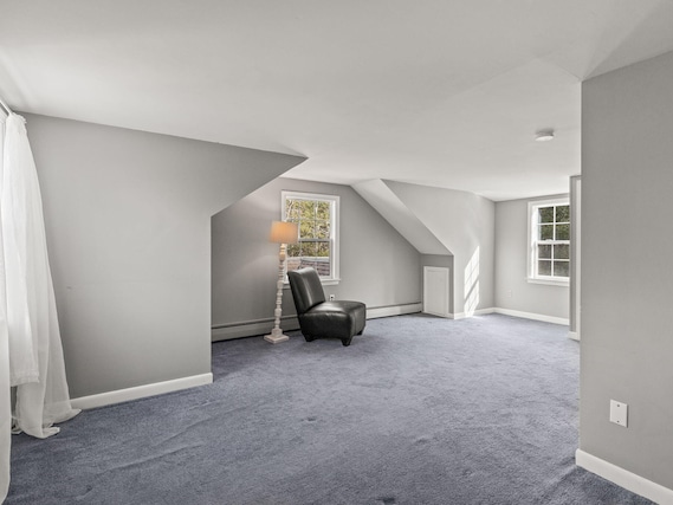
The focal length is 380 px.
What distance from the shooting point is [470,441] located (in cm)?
235

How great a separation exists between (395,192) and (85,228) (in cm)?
383

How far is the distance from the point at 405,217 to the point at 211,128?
3.62 meters

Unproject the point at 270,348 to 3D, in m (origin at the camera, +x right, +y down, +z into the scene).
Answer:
(-0.78, 1.13, 4.47)

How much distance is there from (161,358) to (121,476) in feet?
3.98

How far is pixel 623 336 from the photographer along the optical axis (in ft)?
6.26

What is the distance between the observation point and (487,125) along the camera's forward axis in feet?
9.67

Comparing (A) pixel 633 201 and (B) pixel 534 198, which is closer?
(A) pixel 633 201

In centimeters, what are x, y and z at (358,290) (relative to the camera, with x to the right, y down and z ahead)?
(36, 61, 607)

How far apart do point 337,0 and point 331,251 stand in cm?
448

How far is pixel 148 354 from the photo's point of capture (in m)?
3.10

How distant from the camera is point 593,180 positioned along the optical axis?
201 centimetres

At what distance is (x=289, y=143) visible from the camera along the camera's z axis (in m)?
3.43

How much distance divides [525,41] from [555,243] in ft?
17.1

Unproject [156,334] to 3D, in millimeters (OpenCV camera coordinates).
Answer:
(-1481, 673, 3138)

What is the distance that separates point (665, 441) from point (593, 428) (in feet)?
1.04

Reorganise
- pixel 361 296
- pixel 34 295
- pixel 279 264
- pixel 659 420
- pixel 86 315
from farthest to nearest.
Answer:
pixel 361 296
pixel 279 264
pixel 86 315
pixel 34 295
pixel 659 420

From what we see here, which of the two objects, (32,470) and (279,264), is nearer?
(32,470)

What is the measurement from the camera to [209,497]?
72.6 inches

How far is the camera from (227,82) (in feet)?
7.19

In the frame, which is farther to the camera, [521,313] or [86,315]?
[521,313]

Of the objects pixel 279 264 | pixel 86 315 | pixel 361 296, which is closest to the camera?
pixel 86 315

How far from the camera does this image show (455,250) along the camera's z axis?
629cm
